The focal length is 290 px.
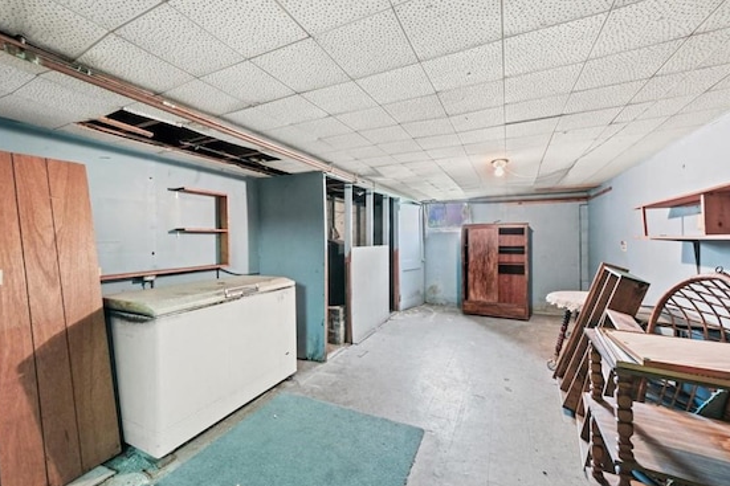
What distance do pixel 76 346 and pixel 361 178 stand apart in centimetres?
336

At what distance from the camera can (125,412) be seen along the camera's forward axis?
2.10 m

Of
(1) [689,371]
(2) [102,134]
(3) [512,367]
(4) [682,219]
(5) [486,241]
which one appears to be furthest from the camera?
(5) [486,241]

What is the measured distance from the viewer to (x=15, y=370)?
5.62 ft

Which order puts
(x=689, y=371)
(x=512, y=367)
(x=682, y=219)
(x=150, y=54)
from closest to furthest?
1. (x=689, y=371)
2. (x=150, y=54)
3. (x=682, y=219)
4. (x=512, y=367)

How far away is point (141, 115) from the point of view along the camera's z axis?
6.73 feet

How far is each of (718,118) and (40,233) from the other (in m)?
4.77

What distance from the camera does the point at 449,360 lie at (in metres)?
3.50

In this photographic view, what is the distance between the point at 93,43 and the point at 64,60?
239 mm

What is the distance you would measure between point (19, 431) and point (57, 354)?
0.40m

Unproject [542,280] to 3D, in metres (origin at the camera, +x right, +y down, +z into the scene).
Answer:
(3.46, 0.71, 5.64)

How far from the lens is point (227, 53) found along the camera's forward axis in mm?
1371

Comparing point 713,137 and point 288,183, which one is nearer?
point 713,137

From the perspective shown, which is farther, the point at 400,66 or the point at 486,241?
the point at 486,241

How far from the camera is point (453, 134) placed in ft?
8.25

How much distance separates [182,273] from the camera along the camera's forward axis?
2.91m

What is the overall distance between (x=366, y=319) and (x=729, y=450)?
3.64 meters

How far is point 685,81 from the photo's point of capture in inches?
63.8

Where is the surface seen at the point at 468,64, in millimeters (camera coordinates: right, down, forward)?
(529, -915, 1465)

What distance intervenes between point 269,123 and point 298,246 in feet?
5.54

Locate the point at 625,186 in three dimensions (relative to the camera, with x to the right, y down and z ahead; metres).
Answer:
(3.46, -0.76, 3.80)

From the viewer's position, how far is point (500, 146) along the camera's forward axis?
9.25 ft

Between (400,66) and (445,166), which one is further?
(445,166)
